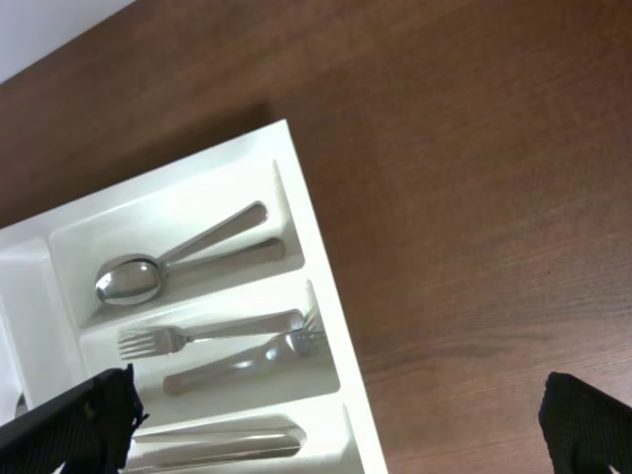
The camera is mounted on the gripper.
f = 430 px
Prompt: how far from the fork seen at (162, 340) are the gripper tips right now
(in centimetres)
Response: 37.5 cm.

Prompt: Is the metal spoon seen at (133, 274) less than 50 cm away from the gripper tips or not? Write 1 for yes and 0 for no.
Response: 1

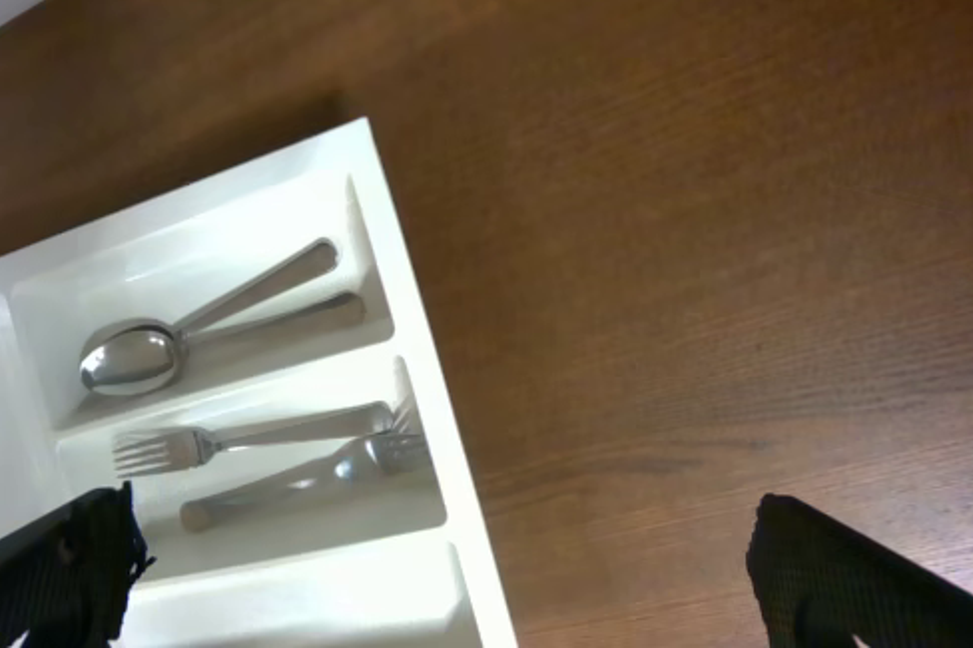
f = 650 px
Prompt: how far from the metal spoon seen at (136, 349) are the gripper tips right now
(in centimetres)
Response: 37.6 cm.

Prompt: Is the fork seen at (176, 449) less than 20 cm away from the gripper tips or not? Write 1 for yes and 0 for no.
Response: 0

